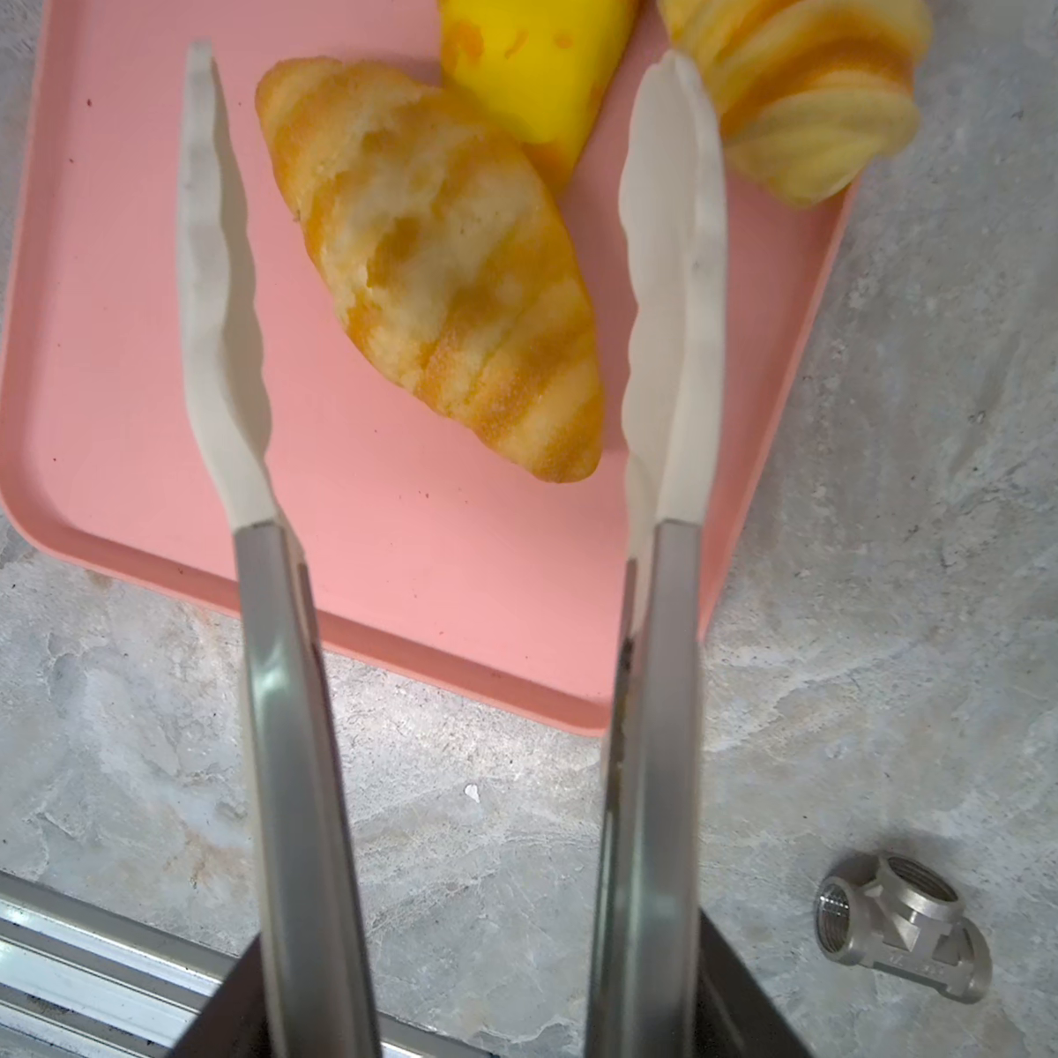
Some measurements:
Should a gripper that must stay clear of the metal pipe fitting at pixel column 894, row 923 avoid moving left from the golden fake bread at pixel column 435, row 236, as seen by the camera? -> no
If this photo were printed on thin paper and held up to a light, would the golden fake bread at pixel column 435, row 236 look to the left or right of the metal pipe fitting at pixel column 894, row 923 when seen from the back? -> right
